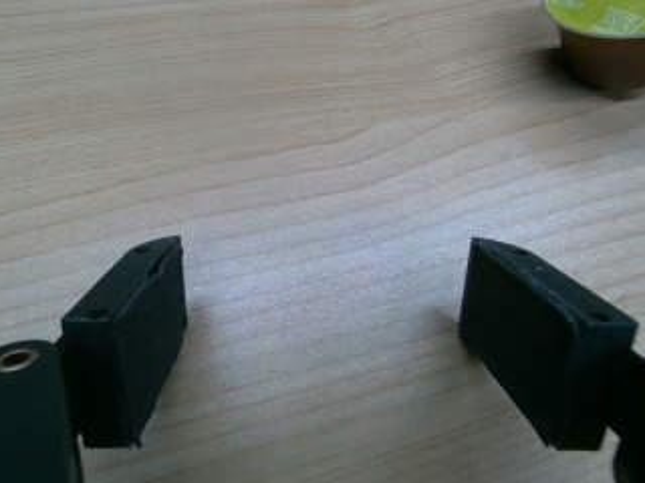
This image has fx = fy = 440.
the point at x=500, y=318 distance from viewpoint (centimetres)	7.8
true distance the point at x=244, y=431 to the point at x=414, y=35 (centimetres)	14.8
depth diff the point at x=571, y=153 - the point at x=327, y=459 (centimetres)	4.8
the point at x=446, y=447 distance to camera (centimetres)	9.7
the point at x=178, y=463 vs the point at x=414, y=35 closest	point at x=178, y=463
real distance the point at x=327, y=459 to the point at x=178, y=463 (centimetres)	3.2
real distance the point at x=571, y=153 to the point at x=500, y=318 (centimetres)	9.0
